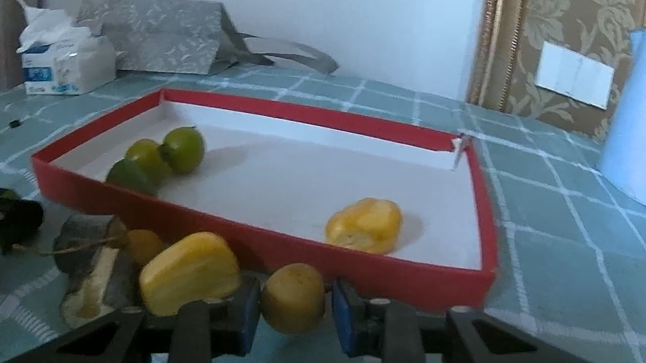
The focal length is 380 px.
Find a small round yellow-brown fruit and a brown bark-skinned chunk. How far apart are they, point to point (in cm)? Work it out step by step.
Small round yellow-brown fruit: pixel (293, 297), depth ~ 13.3 cm
Brown bark-skinned chunk: pixel (99, 272), depth ~ 15.2 cm
Difference across the image ~ 8.9 cm
Depth difference = 15.2 - 13.3 = 1.9 cm
Straight-line distance = sqrt(difference across the image**2 + depth difference**2) = sqrt(8.9**2 + 1.9**2) = 9.1 cm
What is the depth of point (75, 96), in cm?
46.4
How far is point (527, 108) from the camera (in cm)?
62.4
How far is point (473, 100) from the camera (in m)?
0.65
